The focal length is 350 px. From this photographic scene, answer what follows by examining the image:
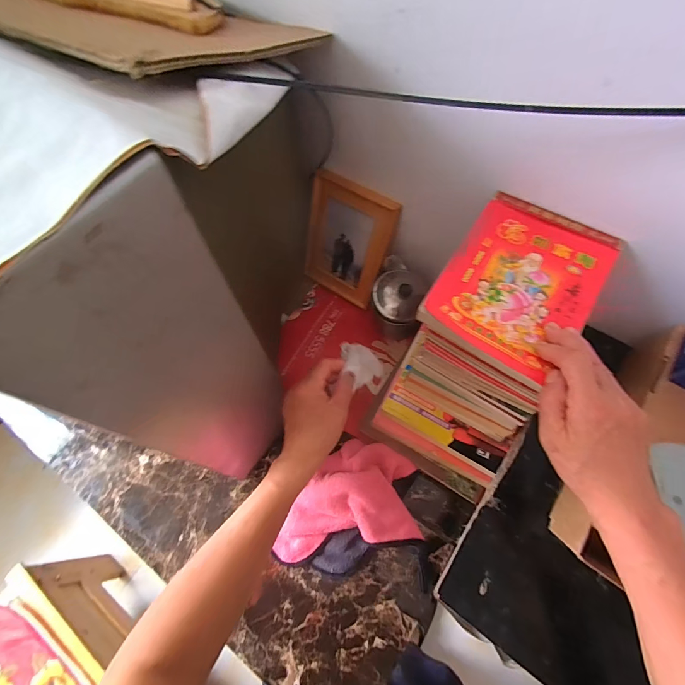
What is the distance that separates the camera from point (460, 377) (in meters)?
0.398

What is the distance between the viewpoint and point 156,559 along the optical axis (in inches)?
19.45

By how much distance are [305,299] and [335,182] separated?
8.39 inches

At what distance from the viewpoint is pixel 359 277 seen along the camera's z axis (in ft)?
2.042

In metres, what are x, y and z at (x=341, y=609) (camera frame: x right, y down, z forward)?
(-0.001, 0.347, 0.457)

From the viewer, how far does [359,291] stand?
2.065 ft

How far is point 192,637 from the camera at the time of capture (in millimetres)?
293

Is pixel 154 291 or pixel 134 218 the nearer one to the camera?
pixel 134 218

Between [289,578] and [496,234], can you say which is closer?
[496,234]

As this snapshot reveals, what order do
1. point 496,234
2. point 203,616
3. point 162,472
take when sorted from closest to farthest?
1. point 203,616
2. point 496,234
3. point 162,472

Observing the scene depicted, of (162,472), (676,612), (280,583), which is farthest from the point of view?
(162,472)

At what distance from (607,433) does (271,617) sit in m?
0.453

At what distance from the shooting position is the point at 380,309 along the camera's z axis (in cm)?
55.5

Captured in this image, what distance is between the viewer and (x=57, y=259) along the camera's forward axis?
0.154 meters

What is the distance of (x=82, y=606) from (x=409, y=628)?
3.316 feet

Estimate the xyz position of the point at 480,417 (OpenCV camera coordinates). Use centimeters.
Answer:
(17.4, 9.4, 44.3)

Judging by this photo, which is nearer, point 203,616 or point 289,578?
point 203,616

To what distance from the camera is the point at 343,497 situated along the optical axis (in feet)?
1.516

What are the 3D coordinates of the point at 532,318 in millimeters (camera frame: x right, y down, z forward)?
(186, -23, 345)

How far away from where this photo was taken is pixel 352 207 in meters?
0.549

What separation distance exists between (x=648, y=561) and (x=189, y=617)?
358 mm

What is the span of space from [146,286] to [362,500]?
0.376m

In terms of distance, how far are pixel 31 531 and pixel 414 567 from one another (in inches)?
64.09
